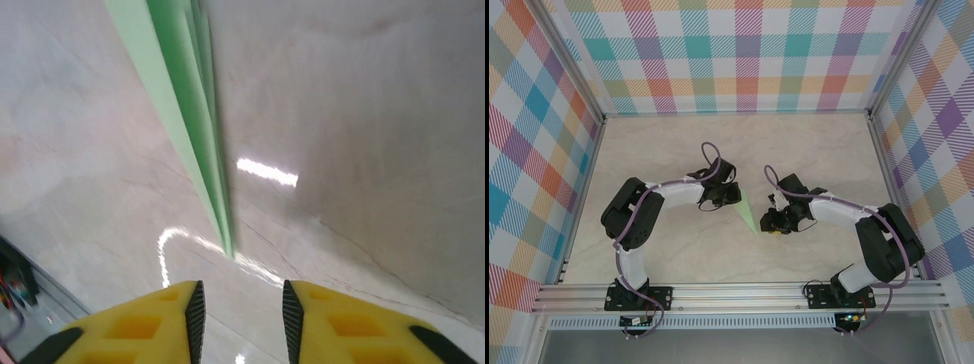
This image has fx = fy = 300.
What's the fingertip-to-target distance if the target is the plane at pixel 190,113? -> 67 millimeters
